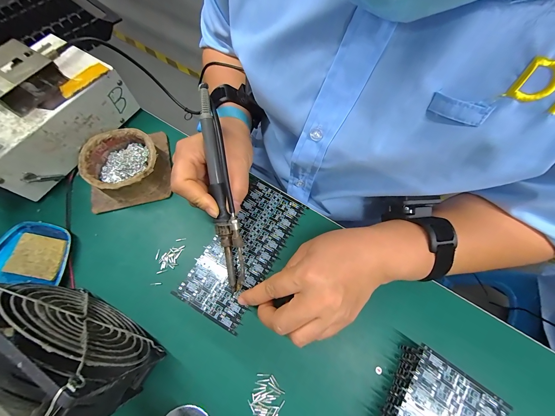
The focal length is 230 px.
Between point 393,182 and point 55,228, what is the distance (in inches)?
14.58

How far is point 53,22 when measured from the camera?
0.380 metres

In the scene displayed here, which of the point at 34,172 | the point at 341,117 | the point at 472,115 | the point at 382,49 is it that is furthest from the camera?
the point at 34,172

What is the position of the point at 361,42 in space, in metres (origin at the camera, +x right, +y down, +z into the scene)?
(0.062, -0.122, 0.173)

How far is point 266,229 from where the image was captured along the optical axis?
28.3cm

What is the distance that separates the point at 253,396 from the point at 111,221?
0.817 feet

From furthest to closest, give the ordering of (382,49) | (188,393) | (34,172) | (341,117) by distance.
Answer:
(34,172), (188,393), (341,117), (382,49)

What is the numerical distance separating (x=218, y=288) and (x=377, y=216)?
0.210m

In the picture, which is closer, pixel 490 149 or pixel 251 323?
pixel 490 149

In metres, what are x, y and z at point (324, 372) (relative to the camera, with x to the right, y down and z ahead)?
(0.046, 0.162, 0.232)

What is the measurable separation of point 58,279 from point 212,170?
0.664 feet

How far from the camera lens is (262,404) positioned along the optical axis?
219mm

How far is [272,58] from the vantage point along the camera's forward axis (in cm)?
20.0

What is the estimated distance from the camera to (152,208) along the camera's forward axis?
292mm

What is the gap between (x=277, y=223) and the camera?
0.940 ft

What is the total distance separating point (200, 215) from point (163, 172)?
78 mm

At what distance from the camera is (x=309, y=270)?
8.25 inches

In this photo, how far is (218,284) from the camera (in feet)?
0.842

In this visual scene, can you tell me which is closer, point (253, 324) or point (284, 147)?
point (253, 324)

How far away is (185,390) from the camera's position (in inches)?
8.86

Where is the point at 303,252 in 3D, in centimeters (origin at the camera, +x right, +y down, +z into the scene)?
(2.7, 4.6, 24.2)

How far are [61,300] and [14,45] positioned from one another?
0.925 ft

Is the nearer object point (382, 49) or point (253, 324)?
point (382, 49)
